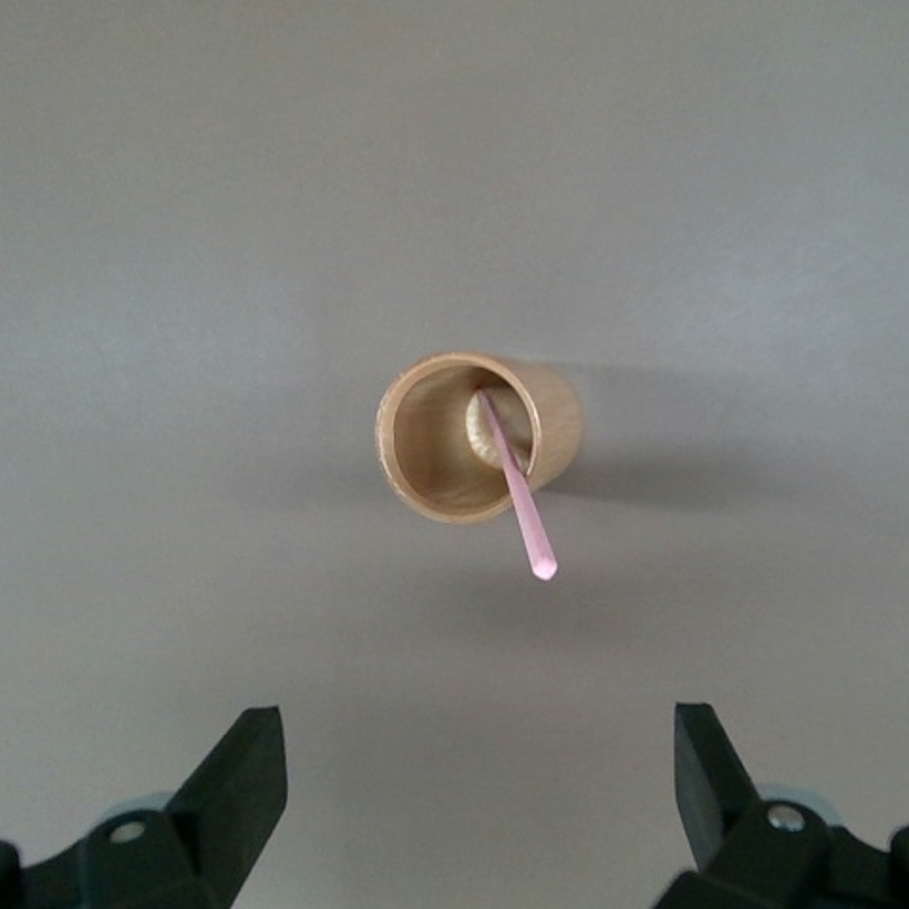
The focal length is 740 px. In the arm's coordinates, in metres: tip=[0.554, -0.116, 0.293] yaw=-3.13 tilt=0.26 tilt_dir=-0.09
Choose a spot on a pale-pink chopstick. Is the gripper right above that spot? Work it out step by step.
Pale-pink chopstick: pixel (536, 544)
Going straight down, the gripper lands at: (632, 510)
Gap right in the image ≈ -0.015 m
Gap up in the image ≈ 0.017 m (as if seen from straight overhead; perspective puts the point's pixel below the landing spot)
Image right, in the arm's axes = (cos(yaw), sin(yaw)) = (cos(-3.13), sin(-3.13)) = (-1.000, -0.012)
Image up, in the arm's axes = (-sin(yaw), cos(yaw)) = (0.012, -1.000)
Move = gap right * image right + gap up * image up = -0.015 * (-1.000, -0.012) + 0.017 * (0.012, -1.000) = (0.015, -0.017) m
New position = tip + move = (0.554, -0.116) + (0.015, -0.017) = (0.569, -0.133) m
Length of the move = sqrt(0.015^2 + (-0.017)^2) = 0.023 m
Lined up (within 0.02 m)? 0.023 >= 0.02, so no
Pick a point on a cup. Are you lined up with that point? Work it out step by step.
Cup: pixel (440, 463)
Going straight down, the gripper lands at: (632, 510)
Gap right in the image ≈ -0.105 m
Gap up in the image ≈ 0.033 m
Image right, in the arm's axes = (cos(yaw), sin(yaw)) = (cos(-3.13), sin(-3.13)) = (-1.000, -0.012)
Image up, in the arm's axes = (-sin(yaw), cos(yaw)) = (0.012, -1.000)
Move = gap right * image right + gap up * image up = -0.105 * (-1.000, -0.012) + 0.033 * (0.012, -1.000) = (0.105, -0.032) m
New position = tip + move = (0.554, -0.116) + (0.105, -0.032) = (0.659, -0.148) m
Length of the move = sqrt(0.105^2 + (-0.032)^2) = 0.110 m
Lined up (within 0.02 m)? 0.110 >= 0.02, so no
